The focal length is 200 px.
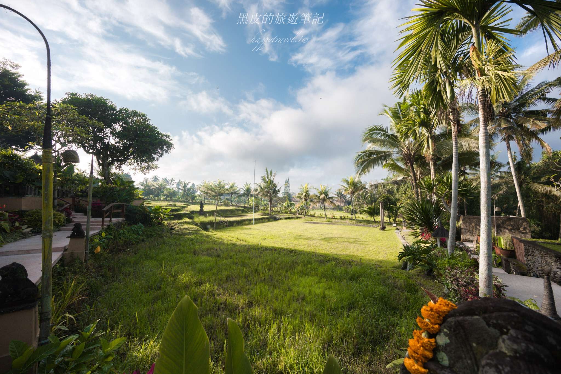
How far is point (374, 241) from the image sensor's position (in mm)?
11352

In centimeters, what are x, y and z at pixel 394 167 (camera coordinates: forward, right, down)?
(1112, 630, -106)

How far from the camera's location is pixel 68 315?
2.61 meters

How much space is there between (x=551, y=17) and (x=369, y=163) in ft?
27.4

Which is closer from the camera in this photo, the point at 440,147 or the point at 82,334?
the point at 82,334

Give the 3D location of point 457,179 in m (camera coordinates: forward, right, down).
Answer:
(4.78, 4.18, -0.19)

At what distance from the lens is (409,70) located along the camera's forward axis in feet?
13.1

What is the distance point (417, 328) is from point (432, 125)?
5.14 m

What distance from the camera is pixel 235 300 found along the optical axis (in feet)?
12.6

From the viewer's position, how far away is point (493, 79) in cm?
295

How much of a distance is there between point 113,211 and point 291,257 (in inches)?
271

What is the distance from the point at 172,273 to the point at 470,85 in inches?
286

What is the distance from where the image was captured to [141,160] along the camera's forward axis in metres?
21.5

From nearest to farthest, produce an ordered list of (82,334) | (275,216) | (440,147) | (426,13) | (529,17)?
(82,334) < (426,13) < (529,17) < (440,147) < (275,216)

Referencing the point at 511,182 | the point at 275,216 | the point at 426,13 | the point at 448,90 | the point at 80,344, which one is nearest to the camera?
the point at 80,344

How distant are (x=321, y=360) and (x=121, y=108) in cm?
2632

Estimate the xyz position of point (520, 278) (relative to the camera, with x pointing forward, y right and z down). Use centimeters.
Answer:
(495, 587, 223)

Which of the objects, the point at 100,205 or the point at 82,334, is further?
the point at 100,205

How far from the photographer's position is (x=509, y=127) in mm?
12070

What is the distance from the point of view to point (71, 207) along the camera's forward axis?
9602mm

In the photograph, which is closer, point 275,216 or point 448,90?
point 448,90

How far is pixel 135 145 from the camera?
1989 centimetres

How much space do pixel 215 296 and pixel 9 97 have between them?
32604 mm
